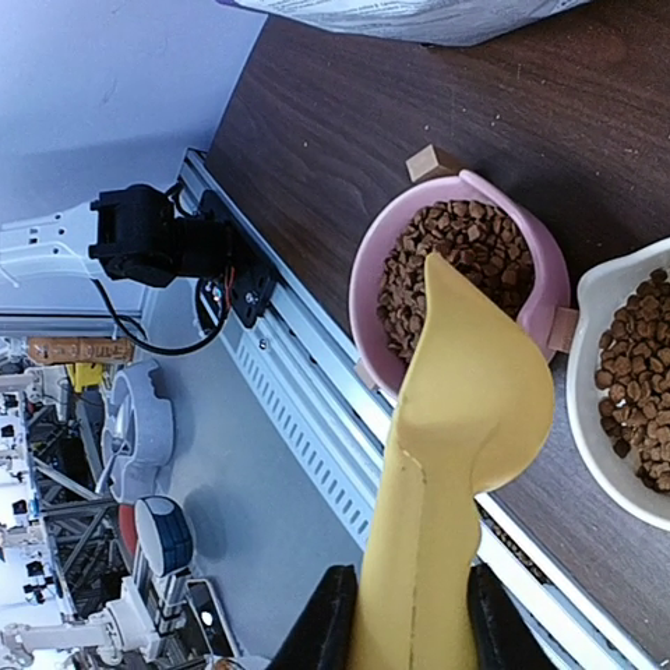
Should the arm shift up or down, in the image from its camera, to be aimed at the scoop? It's up.
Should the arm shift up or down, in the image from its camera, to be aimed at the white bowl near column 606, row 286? It's up.
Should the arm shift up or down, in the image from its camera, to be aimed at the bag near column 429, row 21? It's up.
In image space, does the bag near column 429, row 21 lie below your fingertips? No.
